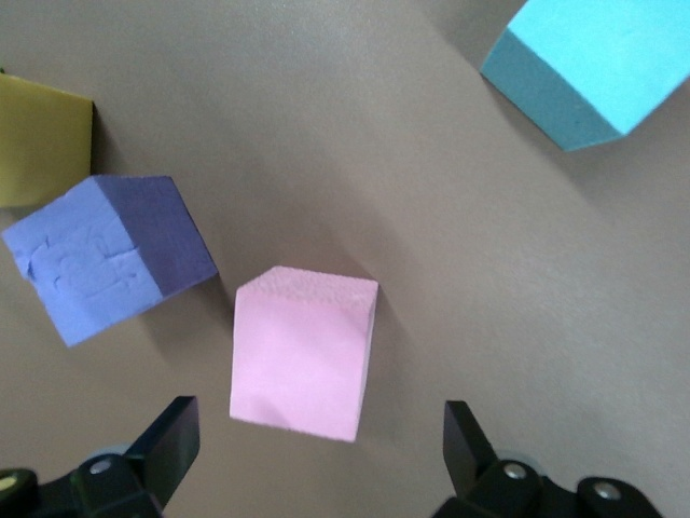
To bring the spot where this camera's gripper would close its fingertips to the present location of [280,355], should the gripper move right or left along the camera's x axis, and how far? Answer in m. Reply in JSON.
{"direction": "left", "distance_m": 0.020}

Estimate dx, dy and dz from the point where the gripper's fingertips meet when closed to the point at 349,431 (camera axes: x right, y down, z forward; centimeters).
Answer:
(1.1, 1.3, 2.3)

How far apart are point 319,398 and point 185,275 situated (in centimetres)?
9.2

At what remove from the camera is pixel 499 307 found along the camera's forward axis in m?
0.226

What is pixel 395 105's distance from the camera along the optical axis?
8.44 inches

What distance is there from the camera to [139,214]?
0.650ft

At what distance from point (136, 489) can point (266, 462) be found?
189mm

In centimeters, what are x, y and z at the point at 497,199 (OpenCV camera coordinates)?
(7.7, -3.3, 21.6)

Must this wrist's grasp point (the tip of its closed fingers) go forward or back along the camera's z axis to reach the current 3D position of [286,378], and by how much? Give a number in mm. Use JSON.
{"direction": "forward", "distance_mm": 22}

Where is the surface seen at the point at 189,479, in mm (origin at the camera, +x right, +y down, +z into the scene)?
(-106, 143, 275)

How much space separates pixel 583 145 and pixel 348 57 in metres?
0.121

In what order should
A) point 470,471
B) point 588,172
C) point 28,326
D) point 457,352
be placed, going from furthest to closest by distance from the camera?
1. point 28,326
2. point 457,352
3. point 588,172
4. point 470,471

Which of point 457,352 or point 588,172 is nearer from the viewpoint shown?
point 588,172

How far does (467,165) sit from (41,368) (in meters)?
0.297

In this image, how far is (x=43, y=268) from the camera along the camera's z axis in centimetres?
19.2

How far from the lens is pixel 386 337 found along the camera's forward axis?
0.781 ft

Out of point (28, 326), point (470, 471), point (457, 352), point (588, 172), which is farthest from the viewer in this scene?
point (28, 326)

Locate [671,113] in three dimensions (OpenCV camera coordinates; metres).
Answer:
(0.154, -0.072, 0.198)

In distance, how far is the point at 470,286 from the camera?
0.226m

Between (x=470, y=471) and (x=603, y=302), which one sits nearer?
(x=470, y=471)

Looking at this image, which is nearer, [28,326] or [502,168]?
[502,168]

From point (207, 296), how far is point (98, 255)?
0.072 m

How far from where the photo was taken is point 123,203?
0.191 metres

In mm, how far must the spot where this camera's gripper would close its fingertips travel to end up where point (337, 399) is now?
22

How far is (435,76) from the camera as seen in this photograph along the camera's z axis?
0.687 feet

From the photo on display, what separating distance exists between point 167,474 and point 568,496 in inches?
4.40

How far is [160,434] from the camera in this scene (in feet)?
0.401
